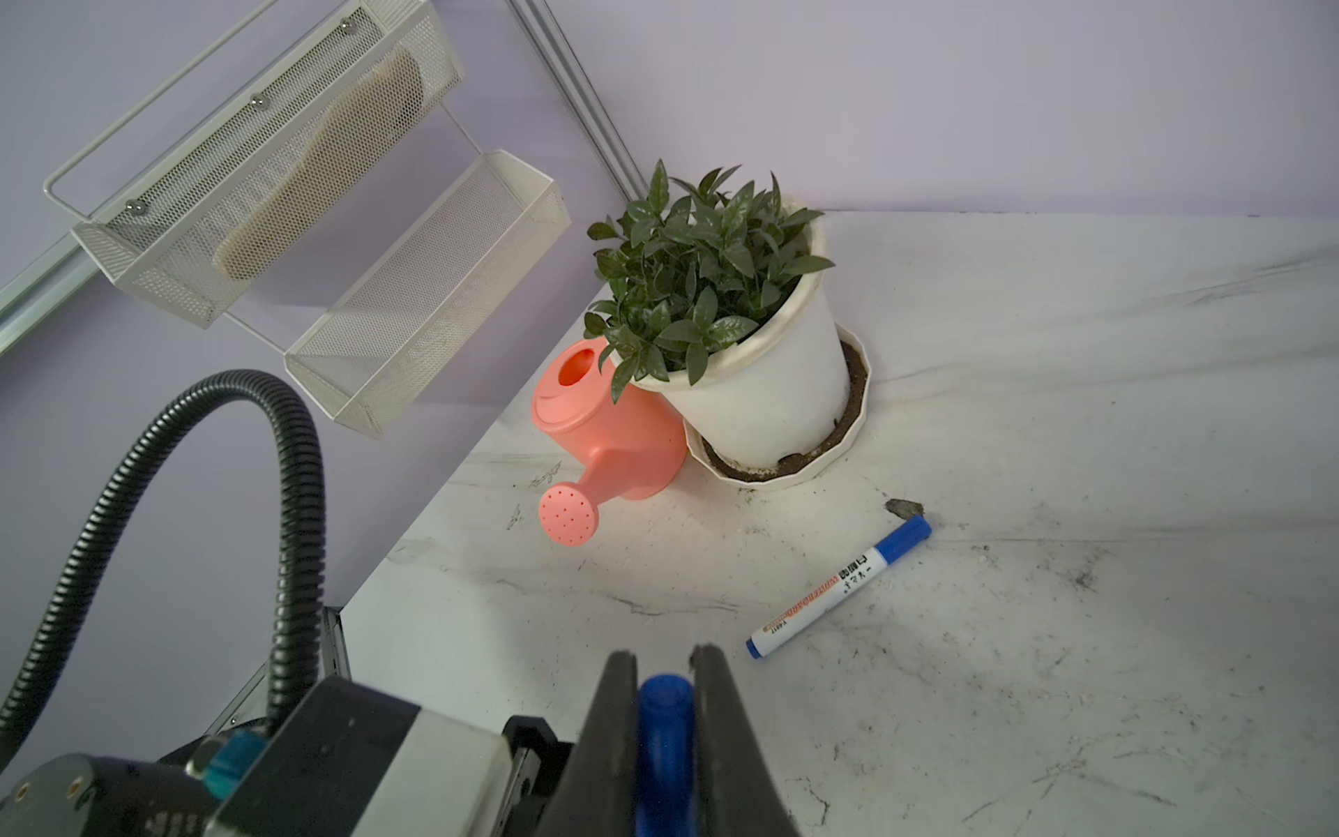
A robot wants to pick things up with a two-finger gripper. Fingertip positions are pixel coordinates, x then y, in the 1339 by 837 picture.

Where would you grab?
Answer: [[824, 570], [857, 617]]

